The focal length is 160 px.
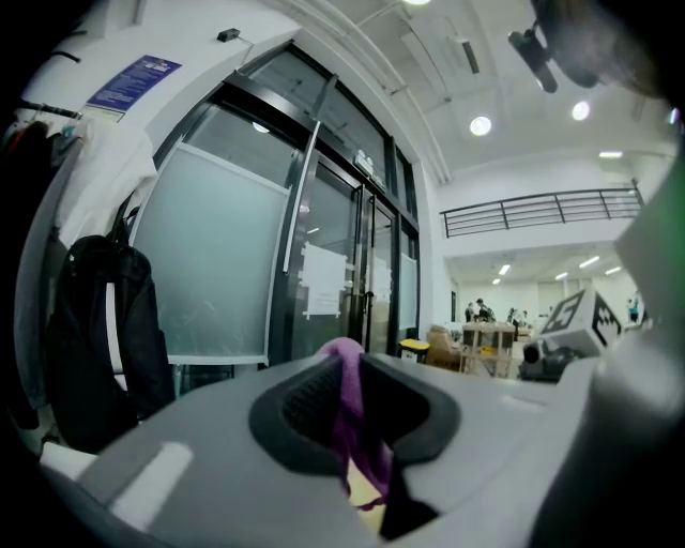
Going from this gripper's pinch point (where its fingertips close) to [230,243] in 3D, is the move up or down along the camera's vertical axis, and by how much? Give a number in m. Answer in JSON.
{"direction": "up", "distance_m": 0.232}

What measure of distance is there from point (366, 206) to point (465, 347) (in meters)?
1.98

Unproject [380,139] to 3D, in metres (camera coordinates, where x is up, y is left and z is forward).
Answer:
(2.766, -0.681, 2.757)

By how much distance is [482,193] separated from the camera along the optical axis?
129.81 inches

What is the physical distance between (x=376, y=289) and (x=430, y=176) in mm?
3901

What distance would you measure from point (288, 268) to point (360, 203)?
1141mm

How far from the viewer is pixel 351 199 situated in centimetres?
171.8

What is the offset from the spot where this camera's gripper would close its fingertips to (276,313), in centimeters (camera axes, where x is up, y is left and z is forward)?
(-20.5, 46.0, 85.5)

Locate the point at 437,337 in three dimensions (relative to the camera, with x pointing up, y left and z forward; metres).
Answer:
(-1.016, -1.396, 2.233)

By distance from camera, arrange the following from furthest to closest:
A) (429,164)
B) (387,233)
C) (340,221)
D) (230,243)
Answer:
(429,164) → (387,233) → (340,221) → (230,243)

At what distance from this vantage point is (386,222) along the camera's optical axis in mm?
2250

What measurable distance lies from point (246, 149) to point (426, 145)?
3946 mm

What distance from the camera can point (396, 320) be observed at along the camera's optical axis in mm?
2130

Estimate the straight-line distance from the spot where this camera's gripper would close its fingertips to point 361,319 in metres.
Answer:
1.57

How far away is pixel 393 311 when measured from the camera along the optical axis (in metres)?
2.17

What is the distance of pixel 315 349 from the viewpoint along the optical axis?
121.6 centimetres

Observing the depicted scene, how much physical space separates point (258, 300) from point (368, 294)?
1.05 m

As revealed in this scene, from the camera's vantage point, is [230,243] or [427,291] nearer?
[230,243]

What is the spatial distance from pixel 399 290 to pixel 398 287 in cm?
5.0

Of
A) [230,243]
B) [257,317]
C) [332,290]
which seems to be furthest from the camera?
[332,290]

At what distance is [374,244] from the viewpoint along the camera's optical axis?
1797mm

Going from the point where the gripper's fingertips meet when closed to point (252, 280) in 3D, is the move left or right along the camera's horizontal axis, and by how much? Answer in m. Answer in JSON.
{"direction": "left", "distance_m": 0.618}

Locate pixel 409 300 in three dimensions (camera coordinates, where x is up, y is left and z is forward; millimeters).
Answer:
(-477, -1068, 2671)

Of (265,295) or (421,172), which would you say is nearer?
(265,295)

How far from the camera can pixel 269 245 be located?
1.04 metres

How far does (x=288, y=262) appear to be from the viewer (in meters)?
1.01
